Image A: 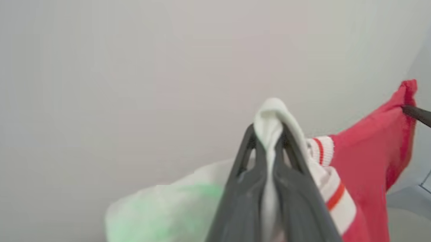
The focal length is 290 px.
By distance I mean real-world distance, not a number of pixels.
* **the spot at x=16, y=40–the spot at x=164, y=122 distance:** 14 cm
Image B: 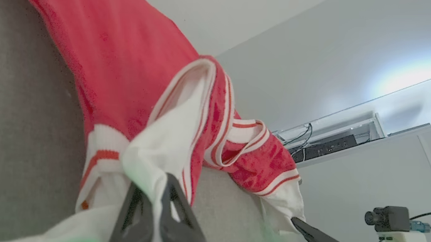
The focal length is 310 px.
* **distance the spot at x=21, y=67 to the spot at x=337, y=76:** 106 cm
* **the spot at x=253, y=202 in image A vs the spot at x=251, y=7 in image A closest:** the spot at x=253, y=202 in image A
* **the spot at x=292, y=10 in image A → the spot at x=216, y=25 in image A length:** 9 cm
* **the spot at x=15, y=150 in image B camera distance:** 13 cm
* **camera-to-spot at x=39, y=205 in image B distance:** 13 cm
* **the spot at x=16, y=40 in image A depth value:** 22 cm
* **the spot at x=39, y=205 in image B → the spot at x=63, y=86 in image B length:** 7 cm
